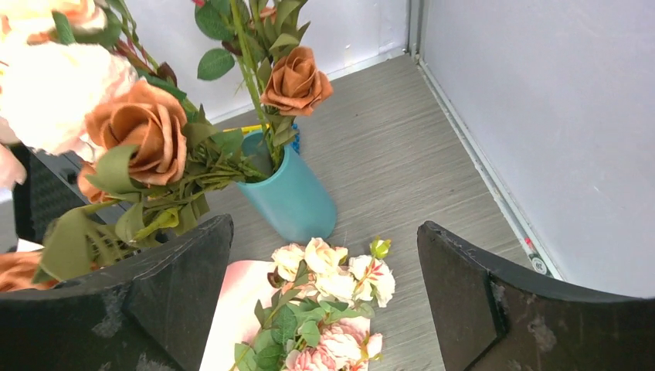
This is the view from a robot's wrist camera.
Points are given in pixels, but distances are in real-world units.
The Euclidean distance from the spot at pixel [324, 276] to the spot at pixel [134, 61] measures 12.1 inches.
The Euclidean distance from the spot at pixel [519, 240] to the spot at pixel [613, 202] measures 6.0 inches.
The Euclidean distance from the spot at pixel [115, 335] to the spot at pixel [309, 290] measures 15.0 inches.
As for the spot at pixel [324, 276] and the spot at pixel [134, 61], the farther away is the spot at pixel [324, 276].
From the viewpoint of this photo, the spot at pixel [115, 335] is 2.7 inches away.
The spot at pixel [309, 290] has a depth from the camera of 17.2 inches.
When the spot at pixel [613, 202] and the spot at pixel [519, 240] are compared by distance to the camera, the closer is the spot at pixel [613, 202].
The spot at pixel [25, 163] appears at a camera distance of 20.1 inches.
